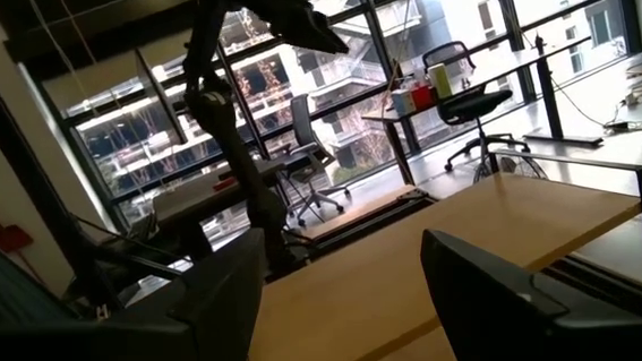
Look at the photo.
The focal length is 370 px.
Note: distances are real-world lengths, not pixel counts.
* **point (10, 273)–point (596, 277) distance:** 367 centimetres.
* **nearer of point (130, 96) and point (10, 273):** Point (10, 273).
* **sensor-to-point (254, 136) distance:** 376 centimetres.
